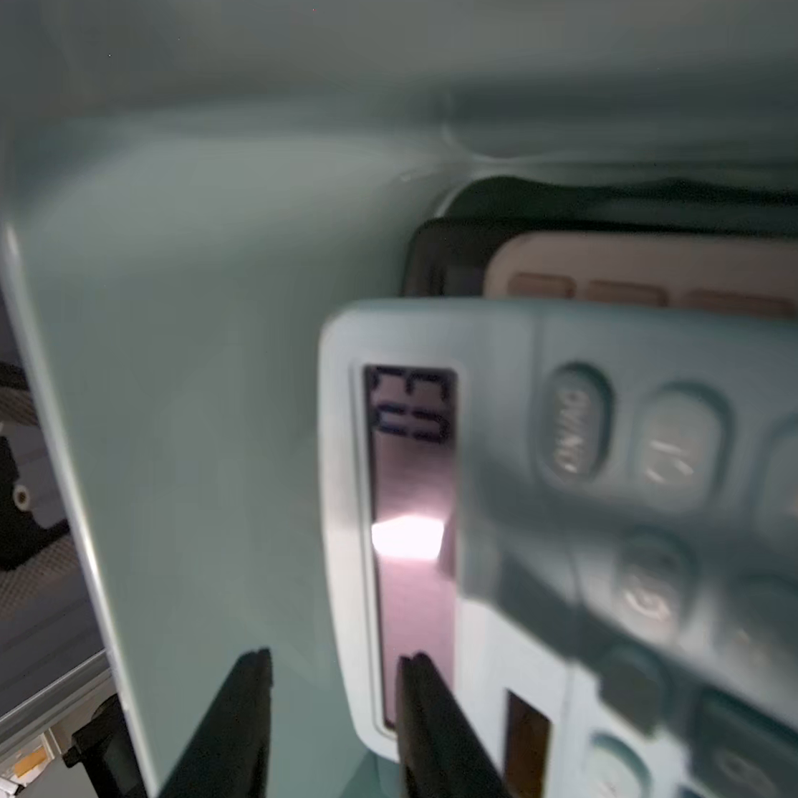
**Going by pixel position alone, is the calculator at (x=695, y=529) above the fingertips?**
Yes.

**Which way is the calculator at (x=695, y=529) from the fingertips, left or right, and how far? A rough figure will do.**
51mm right.

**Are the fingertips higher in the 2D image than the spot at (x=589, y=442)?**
No.

